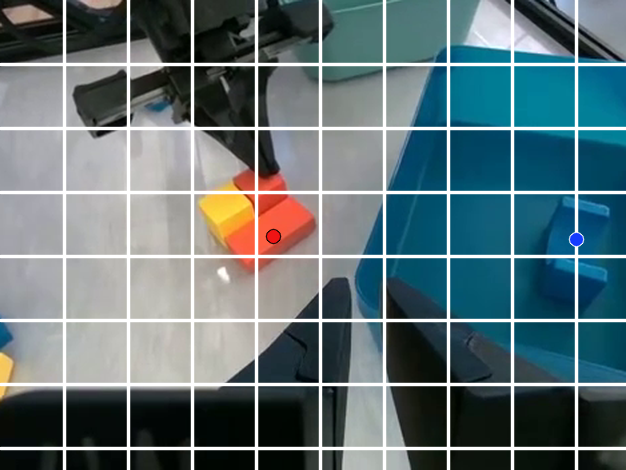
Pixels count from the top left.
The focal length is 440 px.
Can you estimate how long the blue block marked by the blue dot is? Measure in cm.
About 6.6 cm.

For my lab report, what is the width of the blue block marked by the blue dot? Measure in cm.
About 3.3 cm.

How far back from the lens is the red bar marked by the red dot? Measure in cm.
About 30.1 cm.

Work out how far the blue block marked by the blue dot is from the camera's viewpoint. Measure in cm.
About 27.9 cm.

